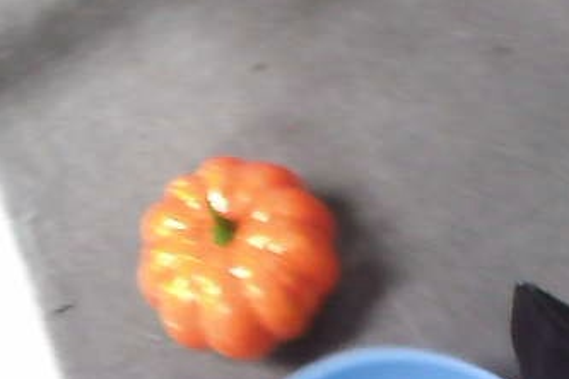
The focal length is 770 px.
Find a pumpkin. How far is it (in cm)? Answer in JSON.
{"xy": [238, 270], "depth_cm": 30.0}
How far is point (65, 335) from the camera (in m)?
0.365
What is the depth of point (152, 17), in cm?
44.8
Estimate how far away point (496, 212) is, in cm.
33.2
